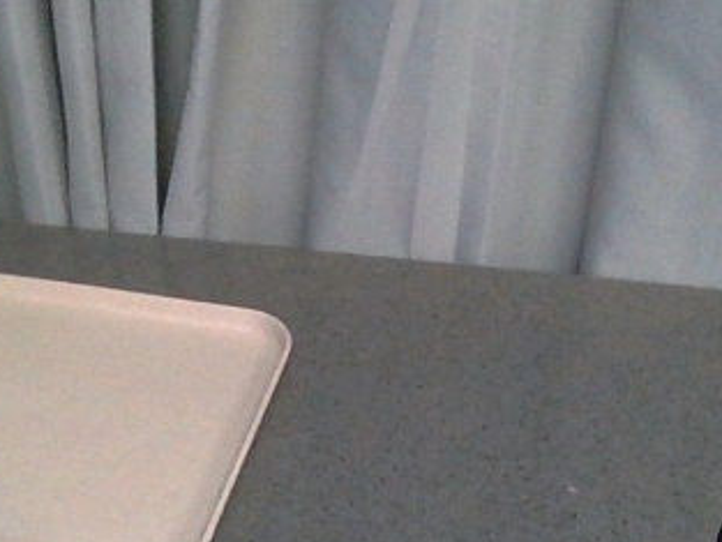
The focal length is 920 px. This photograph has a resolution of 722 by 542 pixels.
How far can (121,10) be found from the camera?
1.991ft

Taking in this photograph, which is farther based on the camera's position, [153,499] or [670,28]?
[670,28]

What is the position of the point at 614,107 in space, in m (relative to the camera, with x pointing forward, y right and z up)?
(0.602, 0.157, 0.102)

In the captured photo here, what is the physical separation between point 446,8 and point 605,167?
155 mm

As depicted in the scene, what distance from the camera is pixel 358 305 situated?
62.4 centimetres

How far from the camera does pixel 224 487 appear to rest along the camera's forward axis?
44.6 centimetres

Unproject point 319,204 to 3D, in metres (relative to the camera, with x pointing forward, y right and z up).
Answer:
(0.663, -0.031, 0.047)

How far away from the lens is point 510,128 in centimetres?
62.4

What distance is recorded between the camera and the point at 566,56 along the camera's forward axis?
61.1 cm

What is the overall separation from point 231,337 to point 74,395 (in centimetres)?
10.8

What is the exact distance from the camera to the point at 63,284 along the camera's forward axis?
2.002 feet

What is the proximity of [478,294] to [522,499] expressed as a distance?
0.686 feet

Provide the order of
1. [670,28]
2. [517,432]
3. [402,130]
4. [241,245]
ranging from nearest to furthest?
1. [517,432]
2. [670,28]
3. [402,130]
4. [241,245]

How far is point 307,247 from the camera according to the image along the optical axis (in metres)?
0.694

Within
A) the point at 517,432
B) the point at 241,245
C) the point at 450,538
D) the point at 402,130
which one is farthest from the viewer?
the point at 241,245

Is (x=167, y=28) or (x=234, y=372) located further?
(x=167, y=28)

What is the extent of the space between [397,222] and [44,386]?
27.2 centimetres

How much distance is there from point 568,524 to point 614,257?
0.253 m

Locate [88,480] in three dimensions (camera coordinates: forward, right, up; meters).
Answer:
(0.450, -0.138, -0.107)

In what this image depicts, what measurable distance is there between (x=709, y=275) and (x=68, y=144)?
463 mm

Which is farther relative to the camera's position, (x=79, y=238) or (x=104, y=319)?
(x=79, y=238)

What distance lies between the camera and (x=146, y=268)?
2.154 ft

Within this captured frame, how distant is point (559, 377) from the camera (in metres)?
0.559
